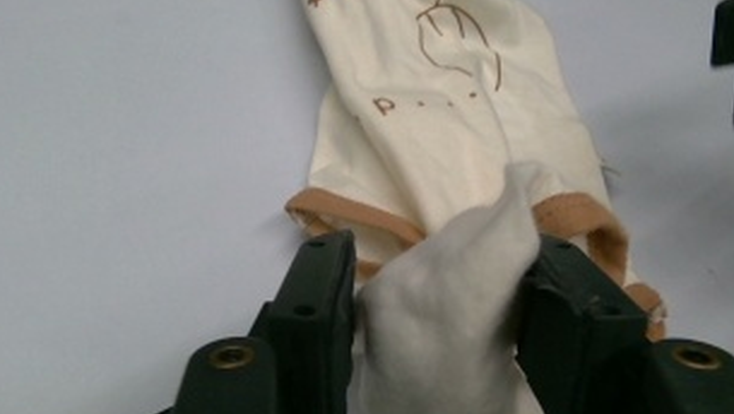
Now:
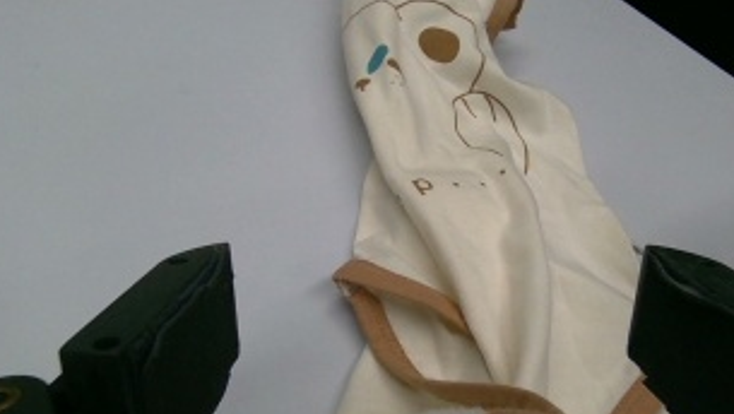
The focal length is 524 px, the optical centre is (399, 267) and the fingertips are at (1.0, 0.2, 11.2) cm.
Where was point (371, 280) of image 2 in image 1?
[327, 208]
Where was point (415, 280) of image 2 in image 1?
[373, 206]
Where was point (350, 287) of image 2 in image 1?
[304, 217]
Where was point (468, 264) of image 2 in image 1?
[433, 184]
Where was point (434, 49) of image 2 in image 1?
out of view
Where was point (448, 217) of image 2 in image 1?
[412, 137]
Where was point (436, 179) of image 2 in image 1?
[399, 98]
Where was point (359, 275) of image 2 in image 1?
[314, 203]
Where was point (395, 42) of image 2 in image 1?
out of view
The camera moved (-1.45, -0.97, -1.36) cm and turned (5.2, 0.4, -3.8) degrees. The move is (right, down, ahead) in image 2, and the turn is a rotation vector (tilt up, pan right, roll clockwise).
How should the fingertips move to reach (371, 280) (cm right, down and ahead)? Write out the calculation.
Same point in image 1: (327, 208)
Lens distortion: small
Without the rotation = (327, 208) rotated by (-5.2, -0.4, 3.8) degrees = (326, 251)
Shift in x = 326 - 371 = -45 px
Pixels from centre = 326 - 399 = -73 px
Depth = (focal length * move right - pixels from centre * move ahead) / shift = (524 * (-1.45) - (-73) * (-1.36)) / (-45) = (-759.8 - 99.28) / (-45) = -859.08 / (-45) = 19.1 cm
Right of the camera = (x - centre x) * depth / focal length = (371 - 399) * 19.1 / 524 = -1.0 cm
Down from the camera = (y - centre y) * depth / focal length = (280 - 267) * 19.1 / 524 = 0.5 cm
From the fingertips = (right, down, depth) - fingertips = (-1.0, 0.5, 19.1) - (1.0, 0.2, 11.2) = (-2.0, 0.3, 7.9) cm
Between the fingers? no
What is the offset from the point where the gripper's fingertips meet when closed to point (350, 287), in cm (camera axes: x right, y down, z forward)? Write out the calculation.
Same point in image 1: (304, 217)
Lens distortion: small
Without the rotation = (304, 217) rotated by (-5.2, -0.4, 3.8) degrees = (303, 258)
Shift in x = 303 - 350 = -47 px
Pixels from centre = 303 - 399 = -96 px
Depth = (focal length * move right - pixels from centre * move ahead) / shift = (524 * (-1.45) - (-96) * (-1.36)) / (-47) = (-759.8 - 130.56) / (-47) = -890.36 / (-47) = 18.9 cm
Right of the camera = (x - centre x) * depth / focal length = (350 - 399) * 18.9 / 524 = -1.8 cm
Down from the camera = (y - centre y) * depth / focal length = (287 - 267) * 18.9 / 524 = 0.7 cm
From the fingertips = (right, down, depth) - fingertips = (-1.8, 0.7, 18.9) - (1.0, 0.2, 11.2) = (-2.8, 0.5, 7.7) cm
Between the fingers? no
